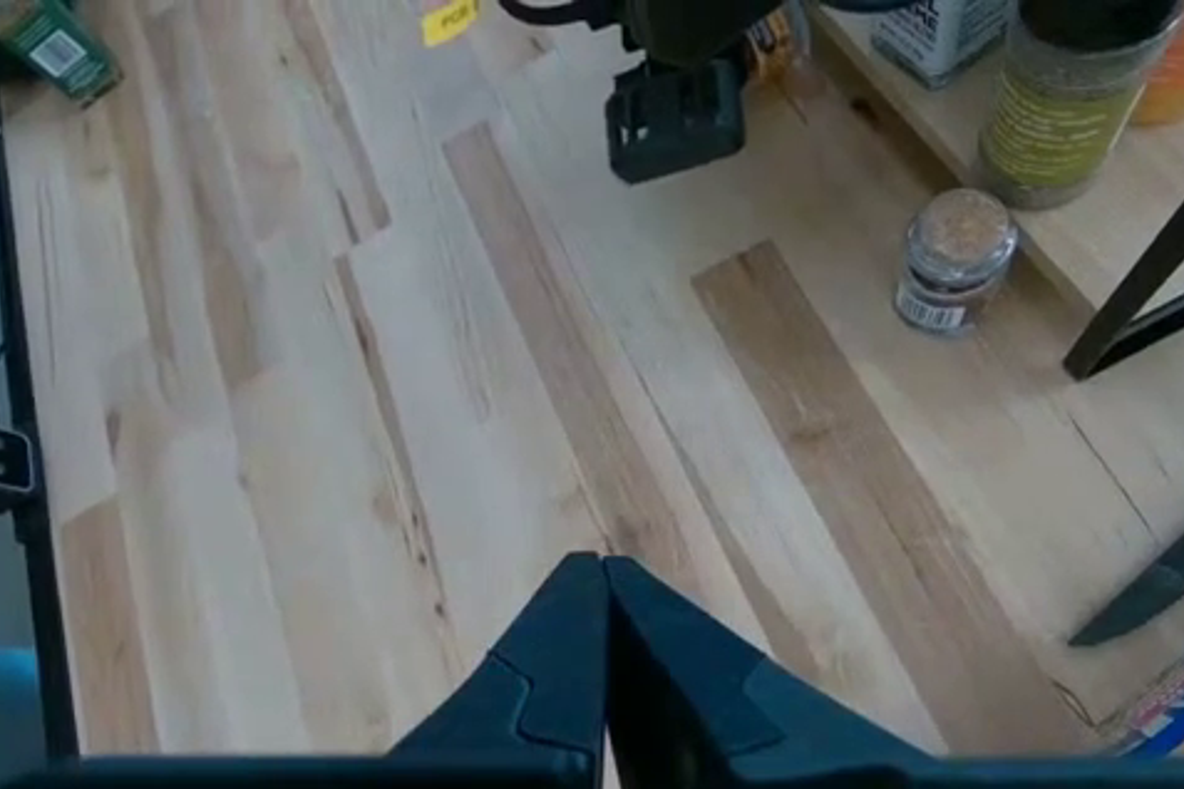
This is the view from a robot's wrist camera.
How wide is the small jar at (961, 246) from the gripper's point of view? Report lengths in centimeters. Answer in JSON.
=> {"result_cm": 3.8}
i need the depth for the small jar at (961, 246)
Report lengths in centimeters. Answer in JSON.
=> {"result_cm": 30.3}
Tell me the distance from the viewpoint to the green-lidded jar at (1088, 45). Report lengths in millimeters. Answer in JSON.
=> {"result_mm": 236}
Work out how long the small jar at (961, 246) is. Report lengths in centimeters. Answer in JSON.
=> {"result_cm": 6.0}
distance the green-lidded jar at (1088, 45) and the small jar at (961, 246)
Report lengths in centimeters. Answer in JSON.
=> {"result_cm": 8.0}
